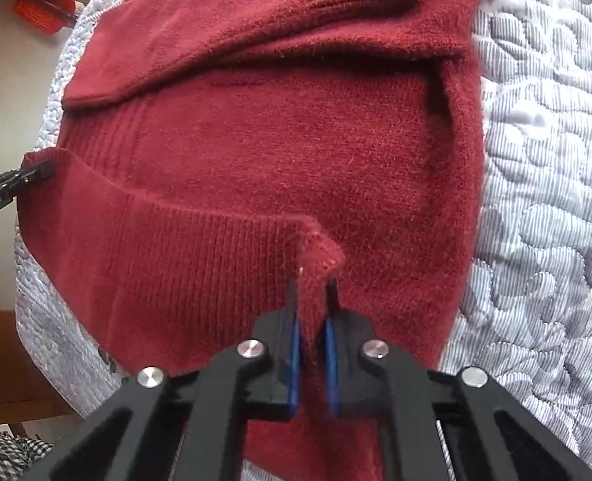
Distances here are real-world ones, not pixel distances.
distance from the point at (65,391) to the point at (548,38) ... 65.5 cm
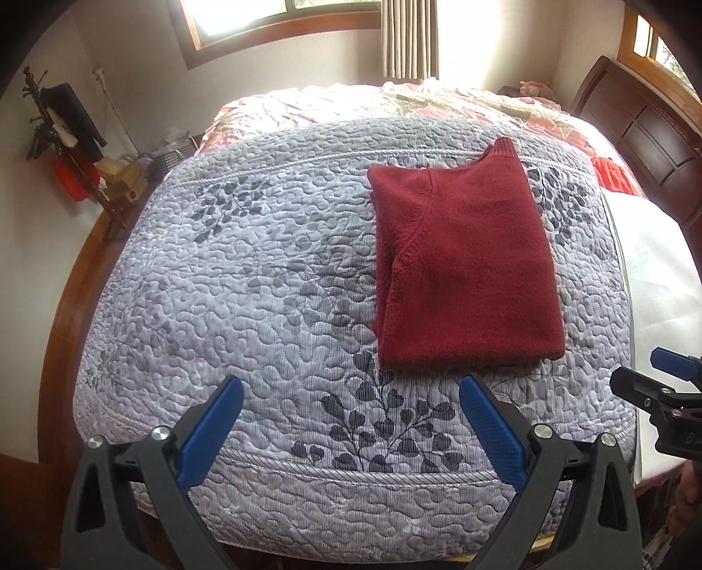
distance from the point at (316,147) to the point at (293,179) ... 8.7 cm
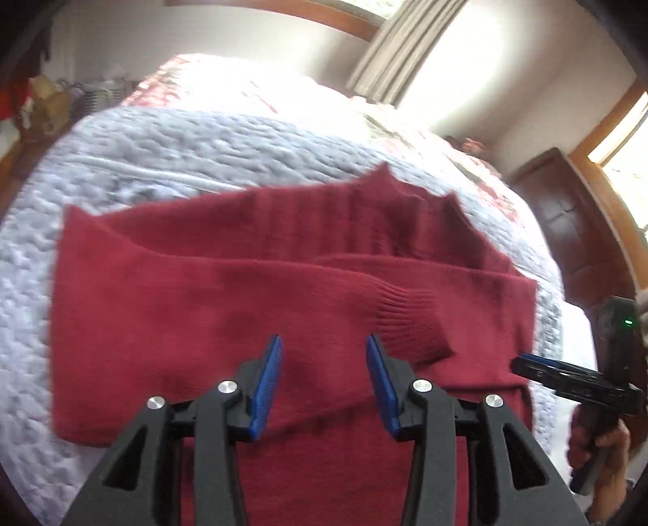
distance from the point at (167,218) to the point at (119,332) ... 10.3 cm
